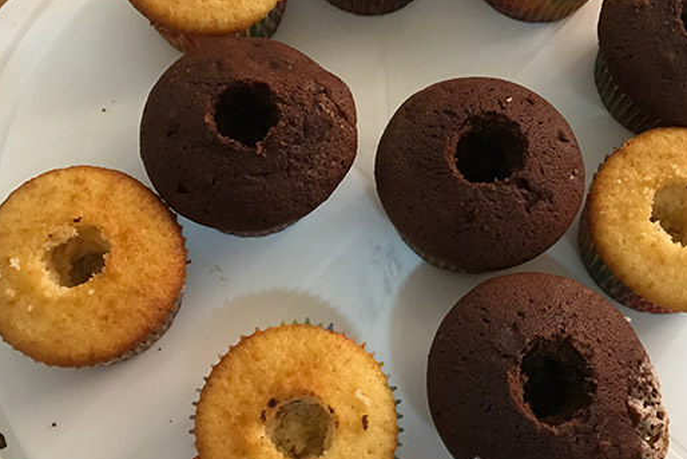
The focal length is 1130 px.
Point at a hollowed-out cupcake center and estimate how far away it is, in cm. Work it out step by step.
Location: (555, 380)
Endpoints: (541, 339), (567, 419)
Apparent size = sqrt((567 - 541)^2 + (419 - 339)^2) = 84 px
Actual size: about 2.6 cm
Depth = focal length * actual size / apparent size = 1130 * 2.6 / 84 = 35.0 cm
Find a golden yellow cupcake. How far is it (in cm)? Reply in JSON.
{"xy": [82, 268], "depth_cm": 37.7}
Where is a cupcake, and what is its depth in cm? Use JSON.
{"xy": [547, 388], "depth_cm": 35.8}
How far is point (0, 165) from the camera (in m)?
0.40
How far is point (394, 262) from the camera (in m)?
0.39
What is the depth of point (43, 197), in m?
0.37
